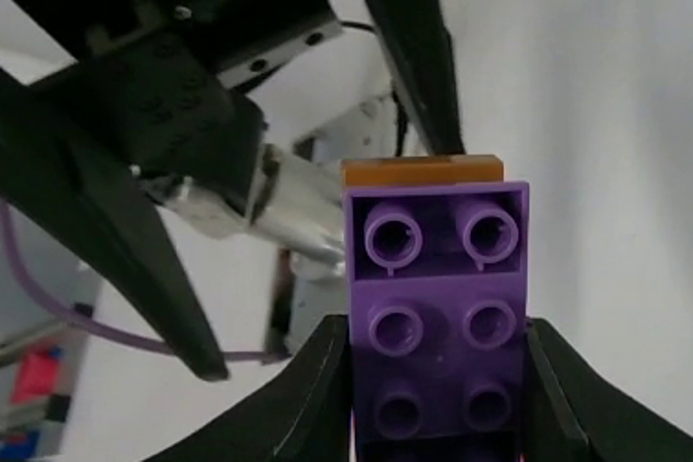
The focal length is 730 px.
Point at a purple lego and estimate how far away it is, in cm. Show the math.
Location: (434, 251)
Edges: (354, 351), (523, 345)
Size in pixels = sqrt((523 - 354)^2 + (351 - 345)^2) = 169 px
Physical size: about 3.0 cm
Depth = focal length * physical size / size in pixels = 730 * 3.0 / 169 = 13.0 cm
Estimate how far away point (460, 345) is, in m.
0.126
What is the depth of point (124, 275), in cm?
18.8
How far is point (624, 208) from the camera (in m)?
0.384
